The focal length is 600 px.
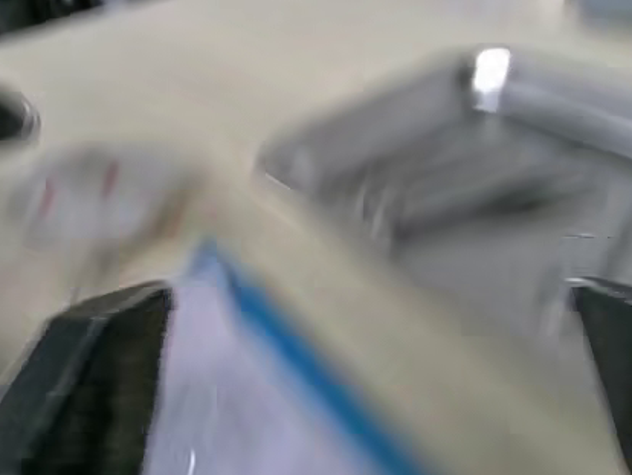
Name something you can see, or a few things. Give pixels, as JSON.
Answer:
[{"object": "metal tray", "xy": [559, 185]}]

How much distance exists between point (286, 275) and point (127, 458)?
21.7cm

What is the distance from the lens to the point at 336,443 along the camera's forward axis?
0.209m

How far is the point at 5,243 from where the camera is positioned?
0.352 meters

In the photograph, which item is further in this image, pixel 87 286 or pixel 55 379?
pixel 87 286

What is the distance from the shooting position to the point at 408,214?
31.5cm

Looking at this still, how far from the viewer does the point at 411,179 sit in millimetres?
345

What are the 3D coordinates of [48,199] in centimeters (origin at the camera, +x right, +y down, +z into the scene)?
(-17.1, -2.4, 38.1)

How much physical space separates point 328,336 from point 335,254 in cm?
5.7

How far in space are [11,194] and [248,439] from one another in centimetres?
27.0

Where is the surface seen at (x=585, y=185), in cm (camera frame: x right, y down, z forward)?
(14.4, -2.8, 32.0)

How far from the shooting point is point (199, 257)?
308 millimetres

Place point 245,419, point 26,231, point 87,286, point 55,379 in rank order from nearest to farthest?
point 55,379 → point 245,419 → point 87,286 → point 26,231

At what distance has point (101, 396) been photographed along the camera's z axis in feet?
0.222

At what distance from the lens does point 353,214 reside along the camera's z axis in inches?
12.63

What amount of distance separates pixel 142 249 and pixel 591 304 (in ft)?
0.889

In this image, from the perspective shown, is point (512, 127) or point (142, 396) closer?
point (142, 396)

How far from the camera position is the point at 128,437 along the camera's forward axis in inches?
2.98
